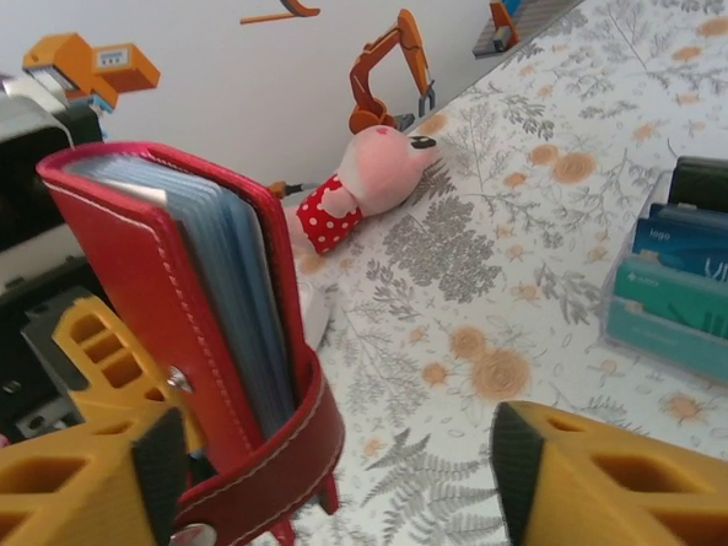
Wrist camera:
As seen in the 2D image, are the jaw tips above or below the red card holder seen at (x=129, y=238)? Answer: In the 2D image, the jaw tips are below the red card holder seen at (x=129, y=238).
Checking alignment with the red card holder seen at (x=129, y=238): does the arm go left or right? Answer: I'd say left.
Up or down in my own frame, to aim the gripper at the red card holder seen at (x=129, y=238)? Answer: You'd move up.
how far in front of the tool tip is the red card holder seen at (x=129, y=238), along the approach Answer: About 19 mm, forward only.
